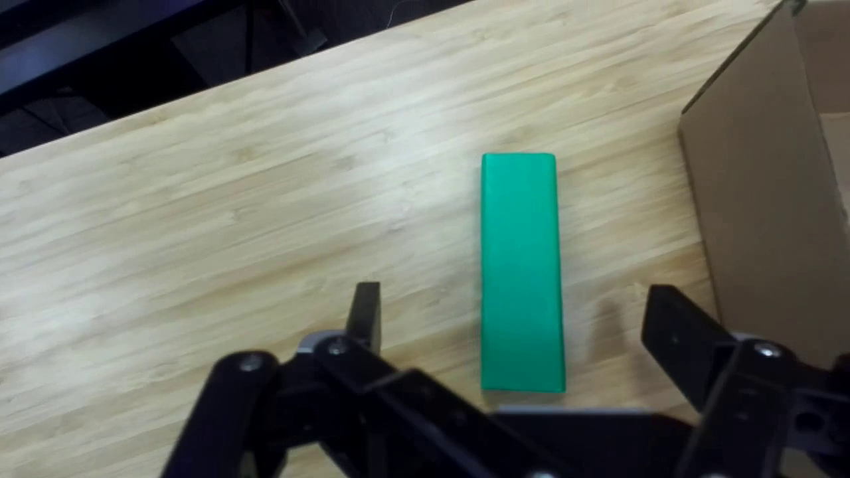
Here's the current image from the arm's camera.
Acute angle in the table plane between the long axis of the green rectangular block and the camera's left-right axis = 88°
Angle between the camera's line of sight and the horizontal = 76°
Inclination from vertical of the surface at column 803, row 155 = 3°
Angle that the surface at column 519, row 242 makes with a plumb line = 88°
